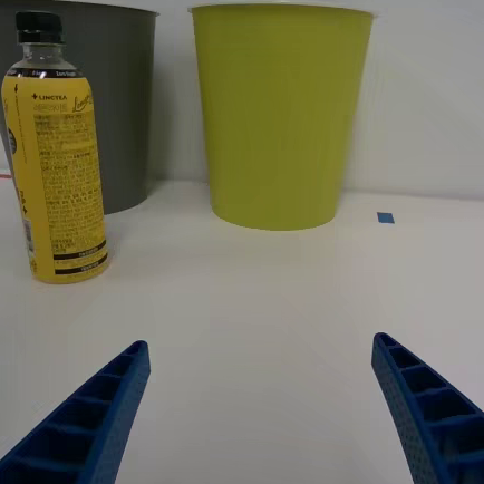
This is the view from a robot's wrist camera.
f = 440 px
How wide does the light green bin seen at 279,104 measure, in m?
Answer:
0.165 meters
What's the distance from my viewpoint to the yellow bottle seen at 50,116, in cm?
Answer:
30.9 centimeters
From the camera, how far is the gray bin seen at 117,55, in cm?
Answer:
45.6 centimeters
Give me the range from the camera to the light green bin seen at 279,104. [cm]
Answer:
43.1 centimeters
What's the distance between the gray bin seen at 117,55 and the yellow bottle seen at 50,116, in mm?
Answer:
178 millimeters
